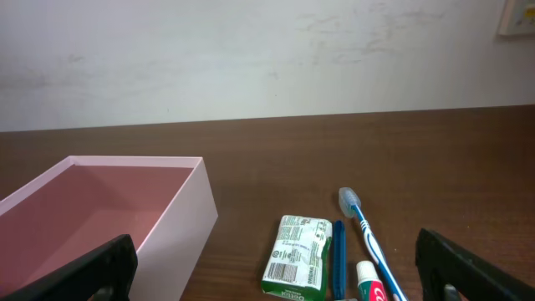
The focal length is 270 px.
- Give the lateral move that would center the gripper on the toothpaste tube at (374, 284). Use centimetres. Roughly is fine. Return JSON. Positive means left.
- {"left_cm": -9}
- Looking at this frame, how far are the fingertips from the toothbrush at (348, 200) in centimetres? Roughly is fine. Return JSON.
- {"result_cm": 26}
- How far is the toothpaste tube at (374, 284) in front of your fingers, counting only the gripper's forward direction in centimetres? Roughly is fine. Return JSON.
- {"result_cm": 9}
